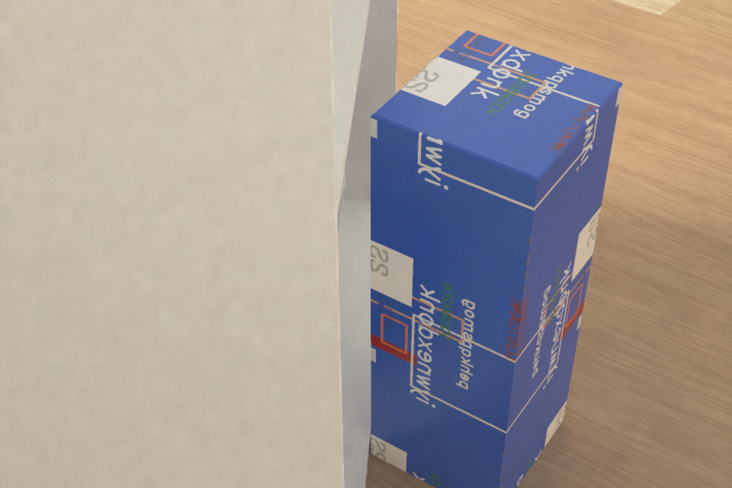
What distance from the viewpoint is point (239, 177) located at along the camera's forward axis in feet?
1.014

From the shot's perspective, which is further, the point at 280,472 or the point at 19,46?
the point at 280,472

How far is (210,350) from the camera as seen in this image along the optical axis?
357 mm

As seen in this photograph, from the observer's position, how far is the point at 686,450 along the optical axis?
0.581 meters

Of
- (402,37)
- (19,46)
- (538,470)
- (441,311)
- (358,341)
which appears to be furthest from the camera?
(402,37)

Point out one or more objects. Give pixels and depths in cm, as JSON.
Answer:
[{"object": "box", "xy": [482, 257], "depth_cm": 45.0}]

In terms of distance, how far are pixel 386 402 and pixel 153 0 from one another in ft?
1.008

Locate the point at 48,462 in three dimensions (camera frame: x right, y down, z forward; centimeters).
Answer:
(-11.1, 7.7, 40.3)

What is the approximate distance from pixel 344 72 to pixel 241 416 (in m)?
0.117

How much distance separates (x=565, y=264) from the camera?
48.4 cm

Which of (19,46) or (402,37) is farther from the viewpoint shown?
(402,37)

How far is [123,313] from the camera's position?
349mm

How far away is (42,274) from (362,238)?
1.197ft

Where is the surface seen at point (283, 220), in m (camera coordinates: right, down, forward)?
(-0.023, -0.006, 0.318)

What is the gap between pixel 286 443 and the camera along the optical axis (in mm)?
385

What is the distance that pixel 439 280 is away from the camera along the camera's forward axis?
472mm

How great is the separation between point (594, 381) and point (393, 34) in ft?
0.716

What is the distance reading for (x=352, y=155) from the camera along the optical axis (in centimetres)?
69.5
